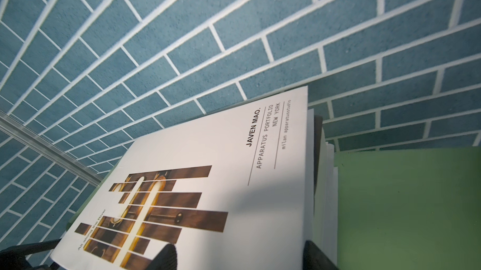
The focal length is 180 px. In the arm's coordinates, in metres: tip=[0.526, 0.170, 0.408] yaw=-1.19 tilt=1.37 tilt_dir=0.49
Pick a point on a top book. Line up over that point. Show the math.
Top book: at (204, 187)
Going straight down, the gripper lands at: (235, 252)
Gap right in the image ~ -0.030 m
Gap up in the image ~ 0.053 m
Image right, in the arm's axes = (cos(yaw), sin(yaw)) = (cos(-1.19), sin(-1.19)) = (0.372, -0.928)
Image up, in the arm's axes = (-sin(yaw), cos(yaw)) = (0.928, 0.372)
Move = gap right * image right + gap up * image up = -0.030 * (0.372, -0.928) + 0.053 * (0.928, 0.372) = (0.038, 0.048) m
Goal = tip + move = (0.526, 0.170) + (0.038, 0.048) = (0.564, 0.218) m
Length of the move = sqrt(0.038**2 + 0.048**2) = 0.061 m
Lined up to begin with (within 0.02 m)? 0.061 >= 0.02, so no
